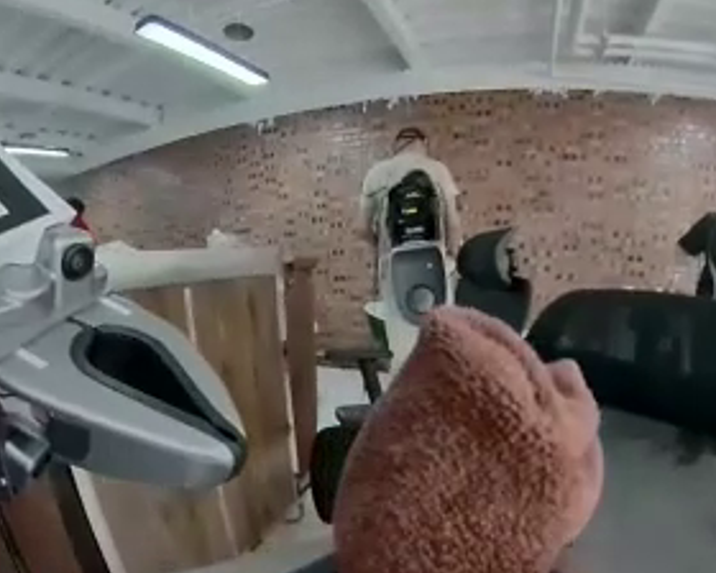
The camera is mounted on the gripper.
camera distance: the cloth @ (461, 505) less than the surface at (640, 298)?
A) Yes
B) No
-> A
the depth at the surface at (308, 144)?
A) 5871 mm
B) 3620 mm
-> B
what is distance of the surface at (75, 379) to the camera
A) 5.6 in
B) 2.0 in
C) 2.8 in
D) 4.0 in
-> A
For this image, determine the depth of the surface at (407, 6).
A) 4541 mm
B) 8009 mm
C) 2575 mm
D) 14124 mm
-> C
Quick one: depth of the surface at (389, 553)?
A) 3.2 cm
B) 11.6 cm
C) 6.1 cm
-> C
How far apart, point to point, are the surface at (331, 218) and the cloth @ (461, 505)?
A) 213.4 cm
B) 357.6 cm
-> B
